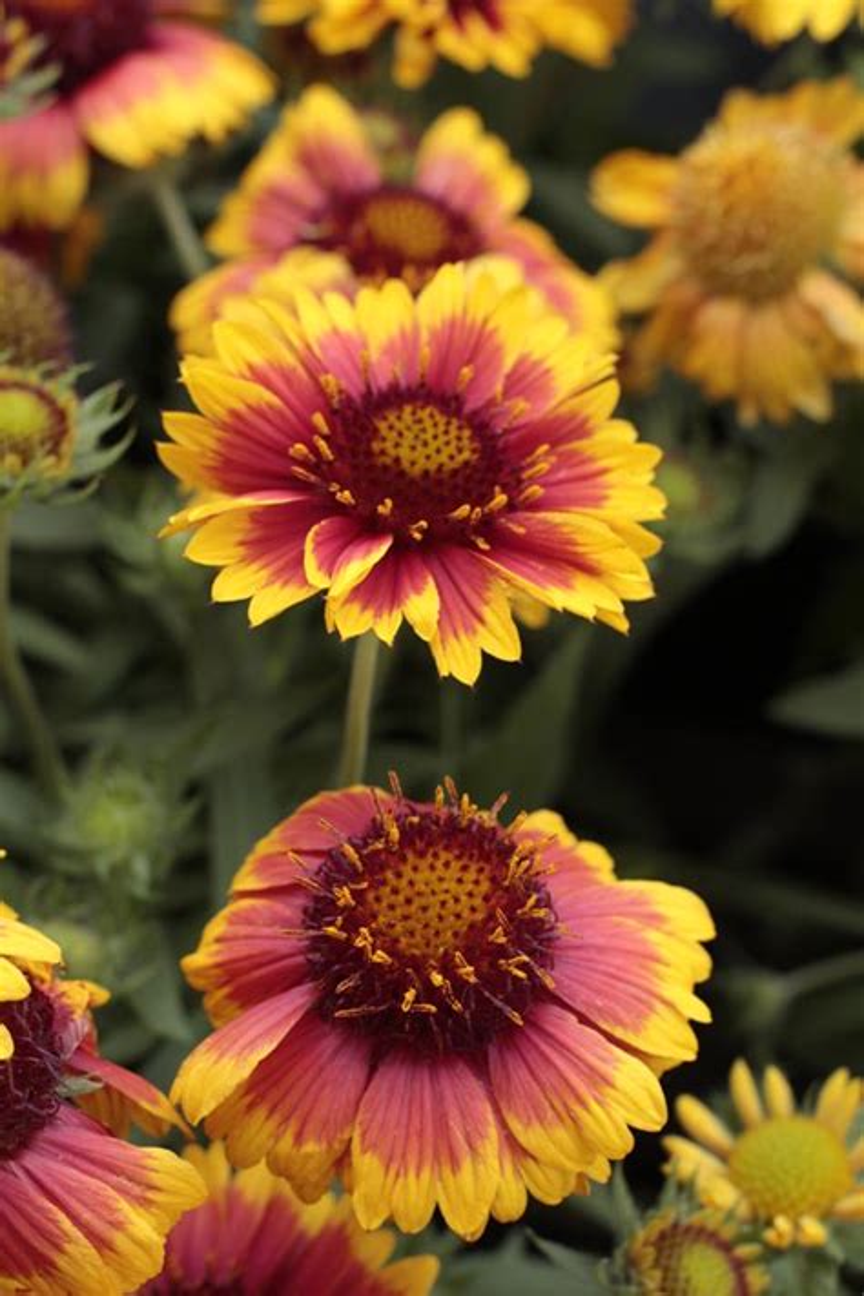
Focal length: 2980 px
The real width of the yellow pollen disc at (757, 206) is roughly 2.8 centimetres.
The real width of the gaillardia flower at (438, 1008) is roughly 5.7 centimetres.
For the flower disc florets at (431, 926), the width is 2.9 centimetres.
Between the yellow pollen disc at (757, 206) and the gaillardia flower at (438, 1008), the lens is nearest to the gaillardia flower.
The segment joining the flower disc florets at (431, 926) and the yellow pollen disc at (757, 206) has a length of 17.3 centimetres.
